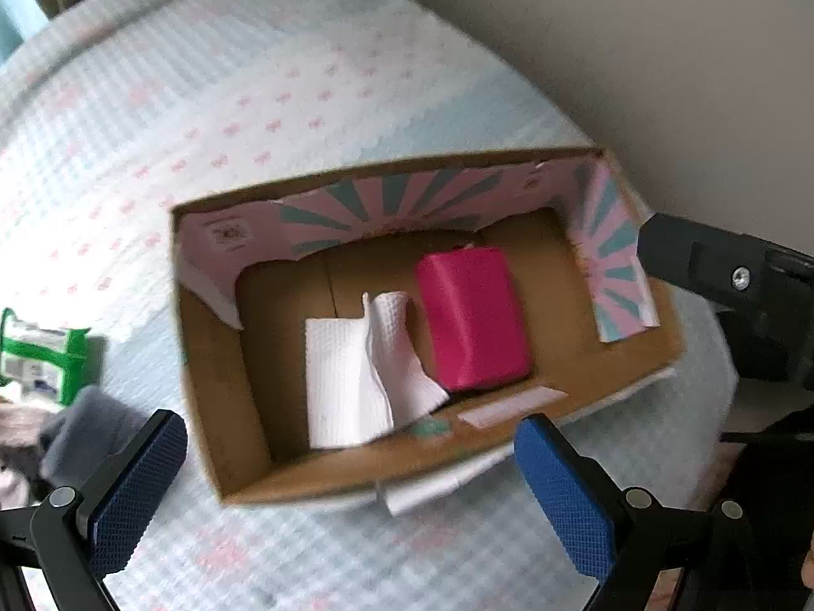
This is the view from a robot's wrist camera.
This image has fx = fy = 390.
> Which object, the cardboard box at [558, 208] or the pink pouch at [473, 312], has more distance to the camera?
cardboard box
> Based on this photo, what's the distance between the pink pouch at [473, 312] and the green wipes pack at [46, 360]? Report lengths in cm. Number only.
36.4
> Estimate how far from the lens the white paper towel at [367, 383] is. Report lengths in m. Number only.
0.279
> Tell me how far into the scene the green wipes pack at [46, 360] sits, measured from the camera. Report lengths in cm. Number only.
26.9
